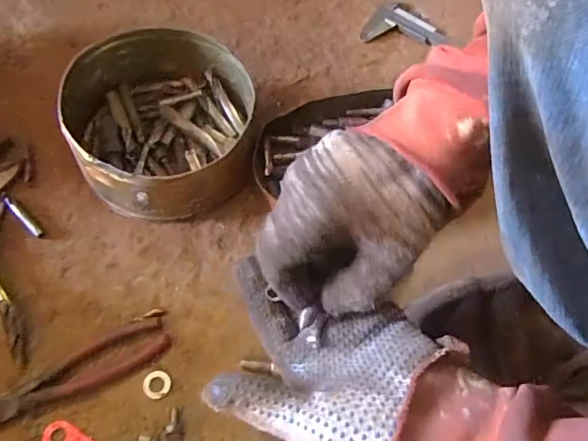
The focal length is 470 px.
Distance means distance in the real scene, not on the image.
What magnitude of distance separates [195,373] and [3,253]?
0.215 m

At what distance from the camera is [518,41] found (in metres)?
0.170

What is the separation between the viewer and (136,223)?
48.6 cm

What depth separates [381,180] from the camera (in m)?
0.275

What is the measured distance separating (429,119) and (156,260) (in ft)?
1.010

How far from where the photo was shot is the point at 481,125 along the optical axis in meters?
0.283

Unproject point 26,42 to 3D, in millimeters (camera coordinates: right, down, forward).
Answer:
(-334, -222, 587)

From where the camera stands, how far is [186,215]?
1.595ft

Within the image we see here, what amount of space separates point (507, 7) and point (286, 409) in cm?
22.0

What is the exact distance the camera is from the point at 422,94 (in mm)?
301

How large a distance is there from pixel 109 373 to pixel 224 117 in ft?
0.968

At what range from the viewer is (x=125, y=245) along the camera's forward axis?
478 millimetres

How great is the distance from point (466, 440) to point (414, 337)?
0.072m

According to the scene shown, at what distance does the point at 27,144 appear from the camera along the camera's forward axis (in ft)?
1.645

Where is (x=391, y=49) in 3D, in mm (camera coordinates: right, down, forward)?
(135, -237, 655)

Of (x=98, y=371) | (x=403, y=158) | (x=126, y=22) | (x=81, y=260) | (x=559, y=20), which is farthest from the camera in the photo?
(x=126, y=22)

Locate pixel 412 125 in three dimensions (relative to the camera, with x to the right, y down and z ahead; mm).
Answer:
(73, -59, 291)

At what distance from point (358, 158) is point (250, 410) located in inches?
6.24

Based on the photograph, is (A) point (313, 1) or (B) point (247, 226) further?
(A) point (313, 1)

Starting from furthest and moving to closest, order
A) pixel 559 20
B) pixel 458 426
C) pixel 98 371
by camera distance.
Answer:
pixel 98 371
pixel 458 426
pixel 559 20

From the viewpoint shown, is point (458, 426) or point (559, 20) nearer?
point (559, 20)

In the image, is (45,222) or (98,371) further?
(45,222)

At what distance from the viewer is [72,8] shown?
628 millimetres
